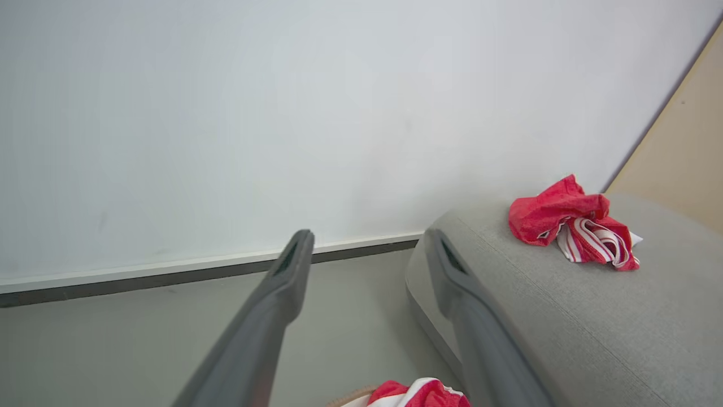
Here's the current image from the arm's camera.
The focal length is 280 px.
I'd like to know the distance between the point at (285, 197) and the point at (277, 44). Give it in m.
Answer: approx. 0.313 metres
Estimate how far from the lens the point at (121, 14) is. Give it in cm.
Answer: approx. 36.0 centimetres
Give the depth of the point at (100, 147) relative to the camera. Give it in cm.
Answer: approx. 43.6 centimetres
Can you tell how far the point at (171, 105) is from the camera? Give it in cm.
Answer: approx. 45.0 centimetres
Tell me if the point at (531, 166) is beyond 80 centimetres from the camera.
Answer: yes
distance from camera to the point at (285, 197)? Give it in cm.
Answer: approx. 64.7 centimetres
